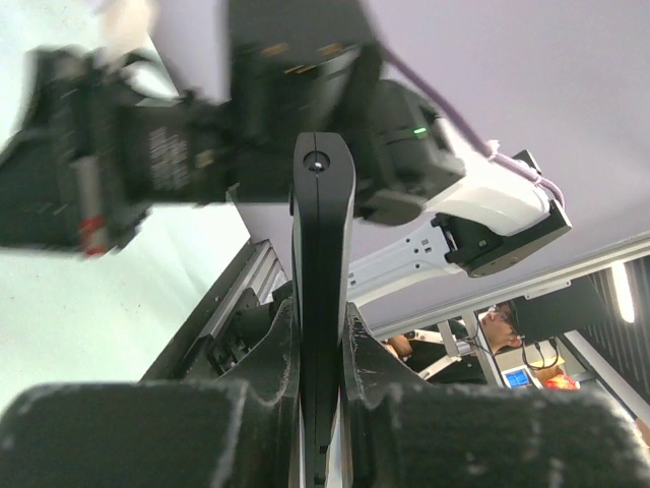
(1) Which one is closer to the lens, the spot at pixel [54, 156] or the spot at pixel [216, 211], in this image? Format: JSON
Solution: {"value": "spot at pixel [54, 156]"}
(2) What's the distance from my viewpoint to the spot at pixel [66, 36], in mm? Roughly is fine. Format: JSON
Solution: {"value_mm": 470}
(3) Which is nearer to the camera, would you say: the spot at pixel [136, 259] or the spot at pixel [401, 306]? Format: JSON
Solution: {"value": "spot at pixel [136, 259]"}
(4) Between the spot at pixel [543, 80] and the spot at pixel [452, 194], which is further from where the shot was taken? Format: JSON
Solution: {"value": "spot at pixel [543, 80]"}
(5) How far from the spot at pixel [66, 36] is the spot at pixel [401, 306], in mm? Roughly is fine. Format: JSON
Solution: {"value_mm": 790}
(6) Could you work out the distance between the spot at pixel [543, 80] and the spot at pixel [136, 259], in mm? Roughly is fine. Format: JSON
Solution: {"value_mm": 747}
